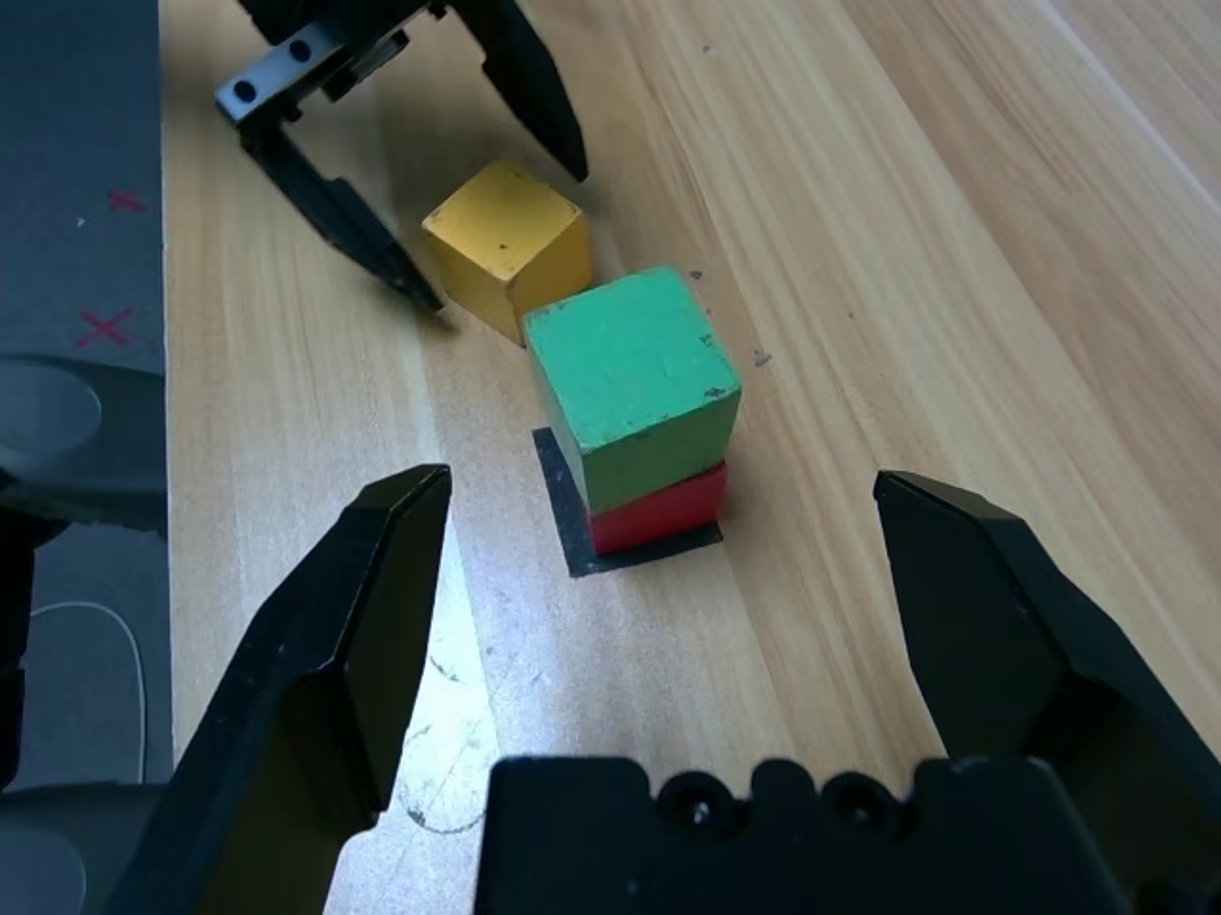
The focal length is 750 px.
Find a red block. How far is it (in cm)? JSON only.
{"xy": [689, 504], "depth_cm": 22.3}
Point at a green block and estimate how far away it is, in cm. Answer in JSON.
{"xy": [638, 380], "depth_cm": 18.1}
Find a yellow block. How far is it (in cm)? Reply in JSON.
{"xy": [510, 243], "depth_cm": 25.0}
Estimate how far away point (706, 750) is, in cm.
21.3
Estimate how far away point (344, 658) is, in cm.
8.0
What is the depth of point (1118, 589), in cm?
22.2
